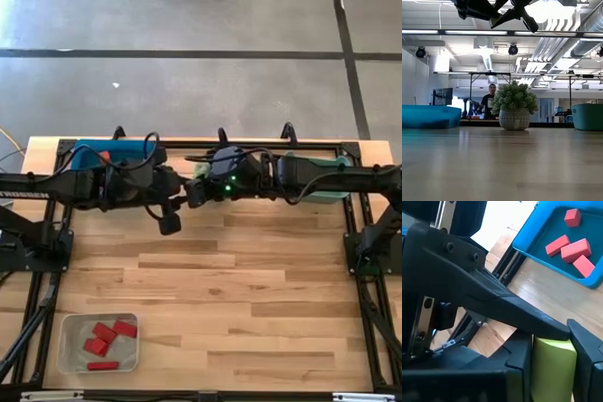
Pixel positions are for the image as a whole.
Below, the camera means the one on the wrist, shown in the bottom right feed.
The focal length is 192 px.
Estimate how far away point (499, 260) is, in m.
0.632
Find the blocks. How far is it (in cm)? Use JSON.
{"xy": [571, 249], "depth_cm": 43.4}
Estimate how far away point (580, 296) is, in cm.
41.6
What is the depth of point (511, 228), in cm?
66.3
